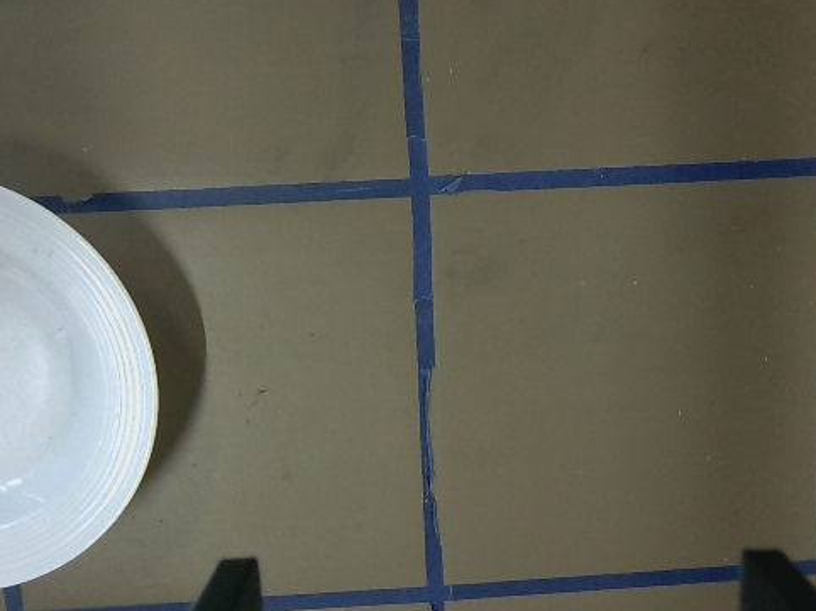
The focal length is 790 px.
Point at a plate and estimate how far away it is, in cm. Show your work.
Location: (24, 390)
Endpoints: (24, 198), (24, 581)
Span in pixels = 581 − 198 = 383 px
Real span ≈ 20.6 cm
Distance from the camera = focal length × real span / span in pixels = 790 × 20.6 / 383 = 42.5 cm
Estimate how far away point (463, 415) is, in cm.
44.9
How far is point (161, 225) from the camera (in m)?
0.42
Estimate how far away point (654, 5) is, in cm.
41.5
